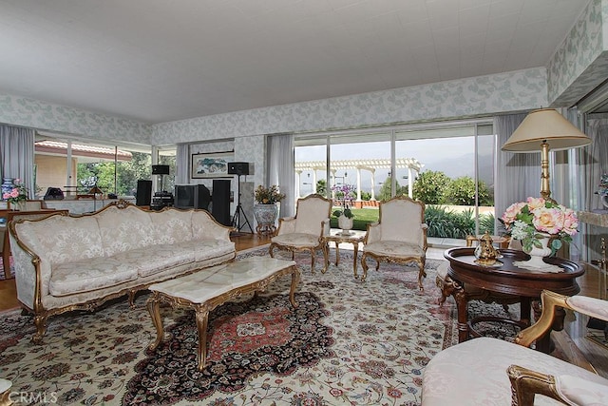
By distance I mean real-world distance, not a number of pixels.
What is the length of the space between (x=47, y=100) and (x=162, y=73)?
3437 millimetres

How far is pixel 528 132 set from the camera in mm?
2096

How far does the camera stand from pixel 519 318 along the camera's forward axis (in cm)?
257

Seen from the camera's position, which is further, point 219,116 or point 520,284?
point 219,116

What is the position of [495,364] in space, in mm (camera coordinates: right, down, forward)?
(693, 585, 1071)

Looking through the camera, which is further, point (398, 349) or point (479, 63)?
point (479, 63)

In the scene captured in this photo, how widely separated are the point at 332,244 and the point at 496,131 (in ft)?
11.7

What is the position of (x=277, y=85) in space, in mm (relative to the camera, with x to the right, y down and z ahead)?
(-465, -2096, 5262)

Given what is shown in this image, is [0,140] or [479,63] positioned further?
[0,140]

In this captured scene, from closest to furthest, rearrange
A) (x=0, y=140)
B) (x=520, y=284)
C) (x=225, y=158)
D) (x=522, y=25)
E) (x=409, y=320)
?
(x=520, y=284) → (x=409, y=320) → (x=522, y=25) → (x=0, y=140) → (x=225, y=158)

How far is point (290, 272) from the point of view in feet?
9.01

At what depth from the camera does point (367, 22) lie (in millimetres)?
3271

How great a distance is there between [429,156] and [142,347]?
5.42 m

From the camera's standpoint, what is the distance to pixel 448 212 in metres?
5.78

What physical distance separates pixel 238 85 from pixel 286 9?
247 cm

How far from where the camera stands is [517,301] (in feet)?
7.27

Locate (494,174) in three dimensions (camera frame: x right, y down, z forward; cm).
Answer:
(325, -49, 505)

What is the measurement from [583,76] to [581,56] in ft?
0.69

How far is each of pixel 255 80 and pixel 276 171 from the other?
7.82 ft

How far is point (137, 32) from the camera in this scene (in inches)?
137

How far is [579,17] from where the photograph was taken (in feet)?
10.1

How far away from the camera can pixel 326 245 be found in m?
4.17

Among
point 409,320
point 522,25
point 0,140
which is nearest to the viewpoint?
point 409,320
